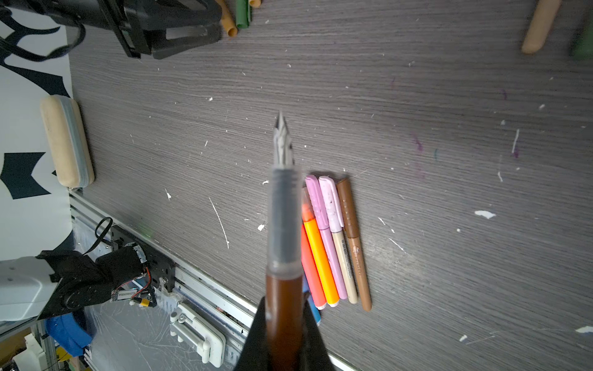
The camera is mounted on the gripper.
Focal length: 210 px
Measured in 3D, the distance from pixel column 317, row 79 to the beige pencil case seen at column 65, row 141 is 52.3 cm.
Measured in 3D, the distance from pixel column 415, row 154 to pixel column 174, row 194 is 35.0 cm.
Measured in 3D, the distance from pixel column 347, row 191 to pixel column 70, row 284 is 40.4 cm.
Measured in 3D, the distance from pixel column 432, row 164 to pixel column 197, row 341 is 40.5 cm.
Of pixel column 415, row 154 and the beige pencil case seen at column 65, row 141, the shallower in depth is pixel column 415, row 154.
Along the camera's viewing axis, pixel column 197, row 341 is 34.1 cm out.
